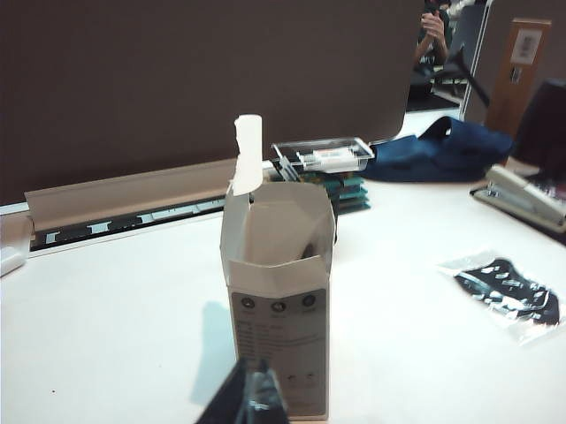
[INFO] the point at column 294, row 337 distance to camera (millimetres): 315
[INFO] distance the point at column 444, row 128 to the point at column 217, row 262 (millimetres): 555
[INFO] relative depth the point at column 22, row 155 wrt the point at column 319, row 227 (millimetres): 251
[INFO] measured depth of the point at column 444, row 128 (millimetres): 839
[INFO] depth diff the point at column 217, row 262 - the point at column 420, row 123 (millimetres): -567
